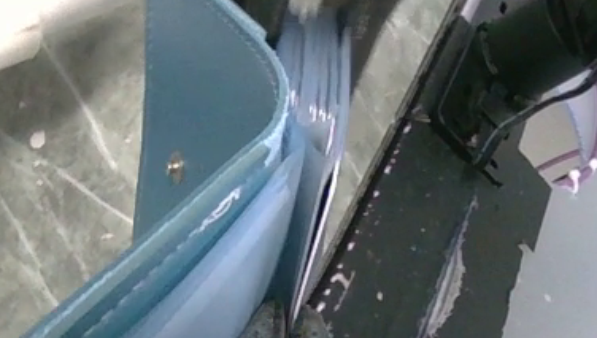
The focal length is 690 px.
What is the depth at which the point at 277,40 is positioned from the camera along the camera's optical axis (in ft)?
0.523

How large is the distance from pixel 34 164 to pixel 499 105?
1.017 feet

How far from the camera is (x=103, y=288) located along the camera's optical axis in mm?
91

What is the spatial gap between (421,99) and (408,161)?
0.165 feet

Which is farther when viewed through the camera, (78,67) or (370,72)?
(370,72)

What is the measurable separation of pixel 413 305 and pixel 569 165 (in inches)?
8.78

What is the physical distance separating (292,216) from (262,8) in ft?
0.172

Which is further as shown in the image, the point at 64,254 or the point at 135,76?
the point at 135,76

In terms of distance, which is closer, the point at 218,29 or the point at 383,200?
the point at 218,29

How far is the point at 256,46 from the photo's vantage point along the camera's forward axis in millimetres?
139

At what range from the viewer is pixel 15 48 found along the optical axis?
0.228 metres

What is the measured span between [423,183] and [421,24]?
0.126 metres

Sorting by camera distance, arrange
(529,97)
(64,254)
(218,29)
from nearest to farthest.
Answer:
(218,29) → (64,254) → (529,97)

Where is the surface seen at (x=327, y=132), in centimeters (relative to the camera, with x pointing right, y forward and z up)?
(0.6, 13.7, 0.7)

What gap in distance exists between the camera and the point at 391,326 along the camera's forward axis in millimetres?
348

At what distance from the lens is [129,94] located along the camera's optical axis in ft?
1.022

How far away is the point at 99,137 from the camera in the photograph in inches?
11.57

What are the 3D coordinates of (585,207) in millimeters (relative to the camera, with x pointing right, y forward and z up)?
(217, 510, -29)

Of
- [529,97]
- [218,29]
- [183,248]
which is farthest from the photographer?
[529,97]

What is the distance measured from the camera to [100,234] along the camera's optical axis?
276mm

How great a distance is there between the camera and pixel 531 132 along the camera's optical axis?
501mm

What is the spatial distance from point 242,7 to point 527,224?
0.341 metres

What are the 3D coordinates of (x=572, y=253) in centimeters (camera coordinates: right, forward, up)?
(19.3, 47.3, -5.9)
